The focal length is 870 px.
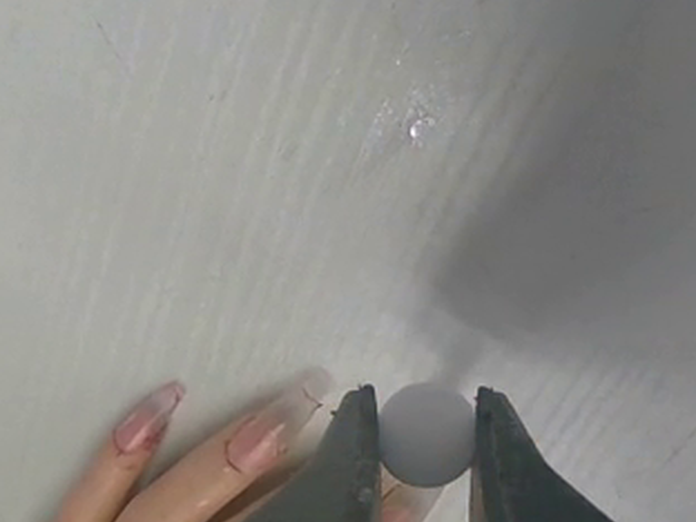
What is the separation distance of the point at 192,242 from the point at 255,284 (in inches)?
0.58

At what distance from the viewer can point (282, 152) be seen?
0.158 metres

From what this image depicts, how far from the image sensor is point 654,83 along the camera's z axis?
0.127 meters

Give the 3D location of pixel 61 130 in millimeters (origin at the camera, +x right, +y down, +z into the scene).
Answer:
(-55, -25, 176)

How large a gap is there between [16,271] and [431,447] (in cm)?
11.1

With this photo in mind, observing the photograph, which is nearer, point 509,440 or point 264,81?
point 509,440

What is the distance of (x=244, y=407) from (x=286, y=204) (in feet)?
0.168

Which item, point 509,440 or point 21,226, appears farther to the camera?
point 21,226

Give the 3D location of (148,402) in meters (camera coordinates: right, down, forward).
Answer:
(-0.044, 0.032, 0.200)

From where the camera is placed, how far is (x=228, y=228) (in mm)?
170

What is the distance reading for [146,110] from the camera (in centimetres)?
16.6

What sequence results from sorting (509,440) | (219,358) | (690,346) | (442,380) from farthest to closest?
(219,358), (442,380), (690,346), (509,440)

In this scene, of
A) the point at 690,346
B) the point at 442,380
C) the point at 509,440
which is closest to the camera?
the point at 509,440

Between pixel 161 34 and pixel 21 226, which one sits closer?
pixel 161 34

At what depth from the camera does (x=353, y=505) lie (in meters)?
0.094

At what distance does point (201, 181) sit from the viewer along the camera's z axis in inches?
6.61

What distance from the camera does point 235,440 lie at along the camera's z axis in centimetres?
18.5

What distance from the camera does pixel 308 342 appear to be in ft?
0.574

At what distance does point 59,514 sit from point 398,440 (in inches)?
4.70

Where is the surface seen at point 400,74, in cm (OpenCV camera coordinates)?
(0.9, -3.0, 14.3)

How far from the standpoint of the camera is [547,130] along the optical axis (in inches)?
5.39
